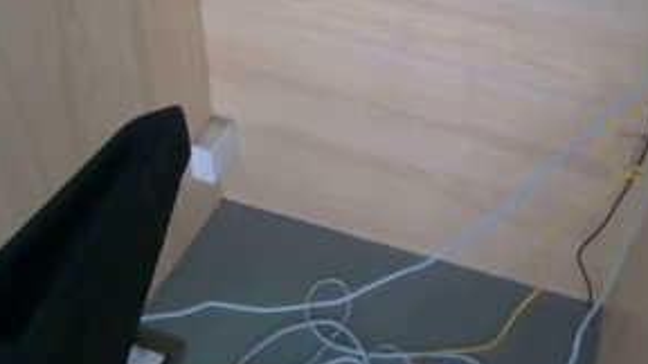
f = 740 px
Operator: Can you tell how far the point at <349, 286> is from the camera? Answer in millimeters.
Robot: approx. 1225 millimeters
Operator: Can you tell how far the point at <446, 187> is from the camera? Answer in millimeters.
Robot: approx. 1148 millimeters
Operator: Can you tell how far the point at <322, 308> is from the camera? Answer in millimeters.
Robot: approx. 1200 millimeters
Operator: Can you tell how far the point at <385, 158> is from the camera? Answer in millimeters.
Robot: approx. 1152 millimeters
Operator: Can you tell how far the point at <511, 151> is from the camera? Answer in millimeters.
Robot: approx. 1053 millimeters
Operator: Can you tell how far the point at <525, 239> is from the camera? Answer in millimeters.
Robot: approx. 1165 millimeters
